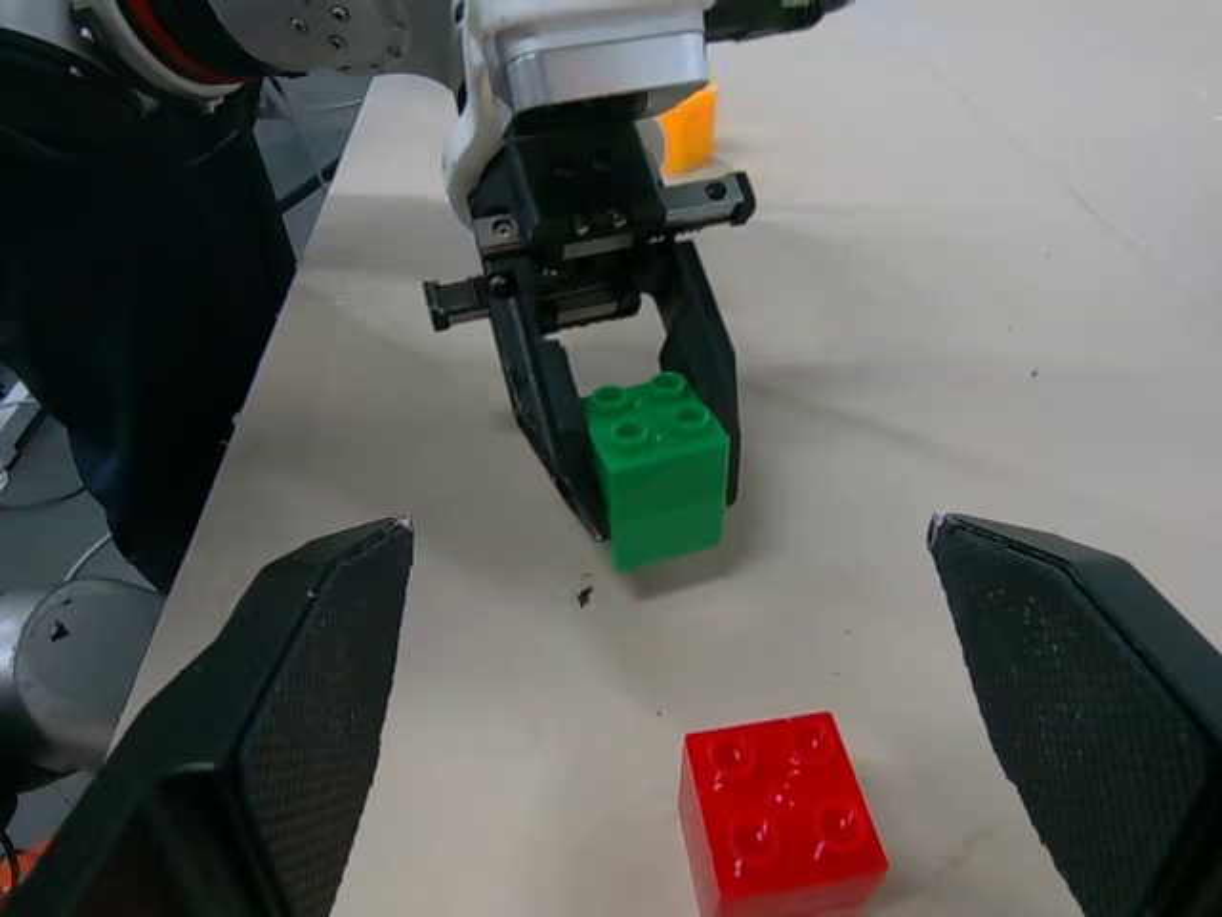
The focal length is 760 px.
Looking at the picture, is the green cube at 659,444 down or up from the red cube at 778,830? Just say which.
Up.

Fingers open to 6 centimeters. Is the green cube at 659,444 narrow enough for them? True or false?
True.

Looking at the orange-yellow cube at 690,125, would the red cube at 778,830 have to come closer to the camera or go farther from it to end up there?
Farther.

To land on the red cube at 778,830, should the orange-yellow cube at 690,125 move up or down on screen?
Down.

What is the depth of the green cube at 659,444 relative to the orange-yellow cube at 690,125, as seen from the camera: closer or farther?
Closer.

